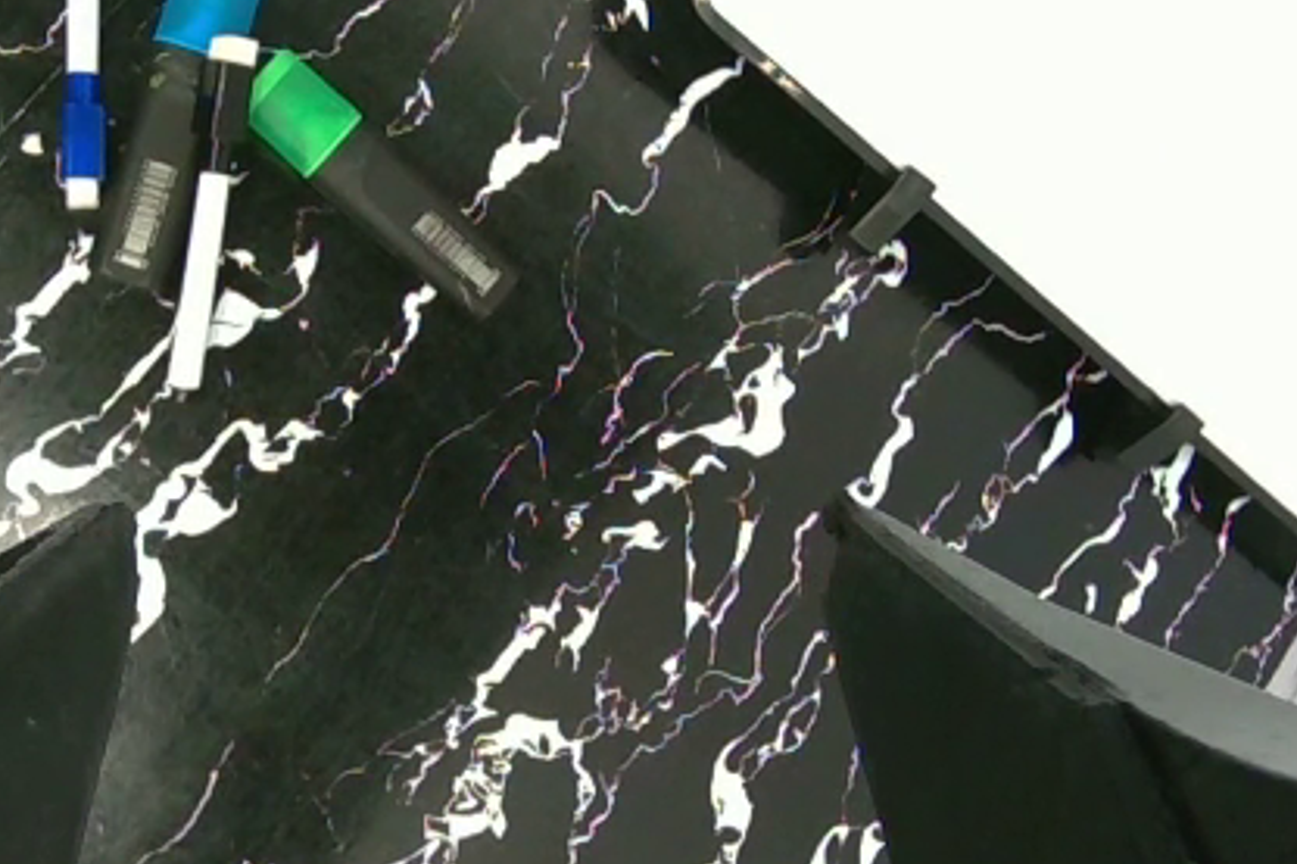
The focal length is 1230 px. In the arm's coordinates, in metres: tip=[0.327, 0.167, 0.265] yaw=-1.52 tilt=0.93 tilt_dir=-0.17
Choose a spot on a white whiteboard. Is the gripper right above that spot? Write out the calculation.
White whiteboard: pixel (1161, 20)
Spot straight below the gripper: (268, 459)
Offset right in the picture ≈ 0.272 m
Offset up in the picture ≈ 0.137 m
Picture right, in the arm's axes = (cos(yaw), sin(yaw)) = (cos(-1.52), sin(-1.52)) = (0.051, -0.999)
Picture up, in the arm's axes = (-sin(yaw), cos(yaw)) = (0.999, 0.051)
Move = offset right × picture right + offset up × picture up = 0.272 × (0.051, -0.999) + 0.137 × (0.999, 0.051) = (0.151, -0.265) m
New position = tip + move = (0.327, 0.167) + (0.151, -0.265) = (0.478, -0.098) m
Length of the move = √(0.151² + (-0.265)²) = 0.305 m
Lined up (within 0.02 m)? 0.305 ≥ 0.02, so no
